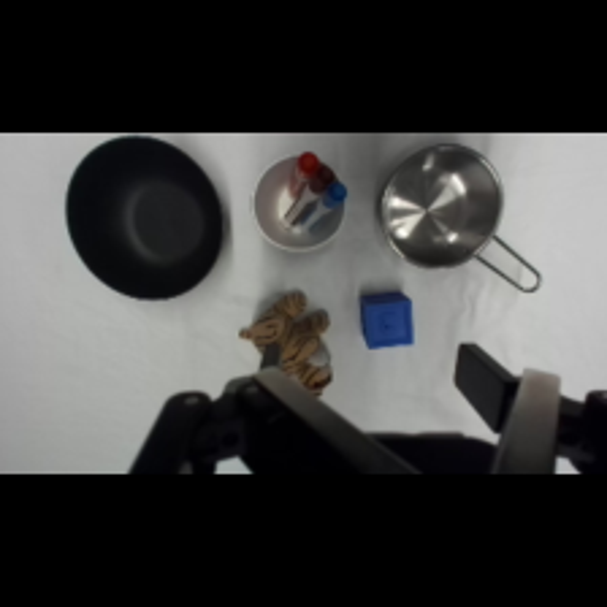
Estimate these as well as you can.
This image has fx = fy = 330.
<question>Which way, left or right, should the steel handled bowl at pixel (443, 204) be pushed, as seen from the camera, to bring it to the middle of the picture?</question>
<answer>Left.</answer>
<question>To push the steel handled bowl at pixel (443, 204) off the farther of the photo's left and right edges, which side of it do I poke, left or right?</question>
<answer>Right.</answer>
